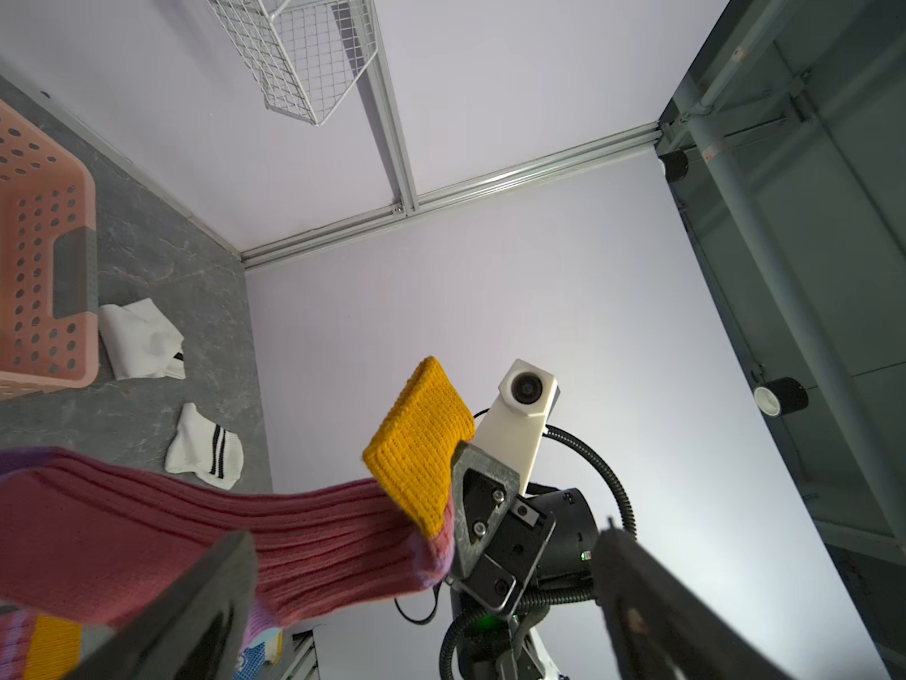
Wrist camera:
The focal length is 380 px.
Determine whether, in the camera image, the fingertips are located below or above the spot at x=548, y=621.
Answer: Above
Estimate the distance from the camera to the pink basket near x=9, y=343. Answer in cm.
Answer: 32.8cm
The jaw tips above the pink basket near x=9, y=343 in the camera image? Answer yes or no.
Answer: No
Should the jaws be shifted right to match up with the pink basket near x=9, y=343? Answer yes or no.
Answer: No
